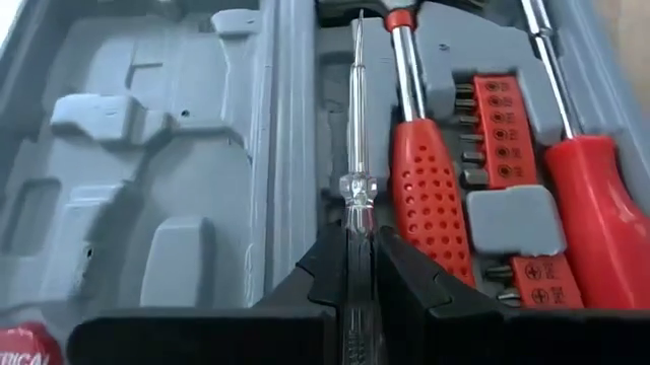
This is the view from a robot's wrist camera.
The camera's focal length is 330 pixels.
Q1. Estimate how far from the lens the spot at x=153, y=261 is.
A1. 0.118 m

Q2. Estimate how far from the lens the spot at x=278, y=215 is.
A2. 0.111 m

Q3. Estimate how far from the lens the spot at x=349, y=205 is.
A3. 0.108 m

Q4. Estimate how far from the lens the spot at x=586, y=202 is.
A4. 0.109 m

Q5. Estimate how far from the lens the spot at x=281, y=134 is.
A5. 0.121 m

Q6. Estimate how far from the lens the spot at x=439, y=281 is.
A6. 0.069 m

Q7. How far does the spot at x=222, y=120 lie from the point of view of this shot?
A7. 0.136 m

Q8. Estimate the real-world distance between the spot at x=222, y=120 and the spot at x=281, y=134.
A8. 0.032 m

